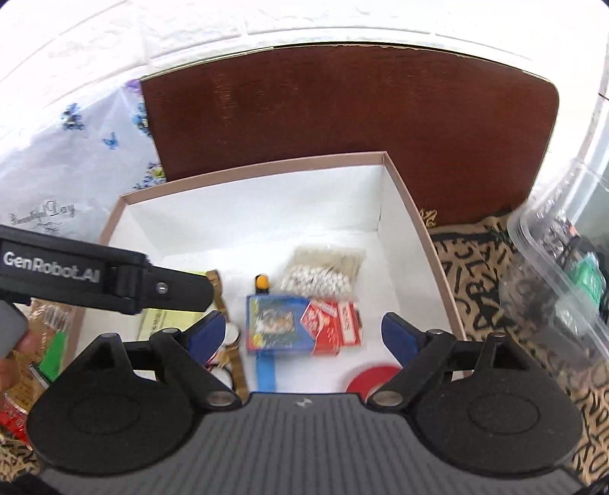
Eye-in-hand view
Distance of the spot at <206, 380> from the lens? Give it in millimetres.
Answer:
around 63 mm
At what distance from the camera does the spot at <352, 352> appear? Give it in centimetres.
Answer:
around 28.0 cm
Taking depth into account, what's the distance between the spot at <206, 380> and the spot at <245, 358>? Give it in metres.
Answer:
around 0.227 m
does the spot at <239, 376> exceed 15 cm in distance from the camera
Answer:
yes
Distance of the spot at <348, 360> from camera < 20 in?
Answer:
yes
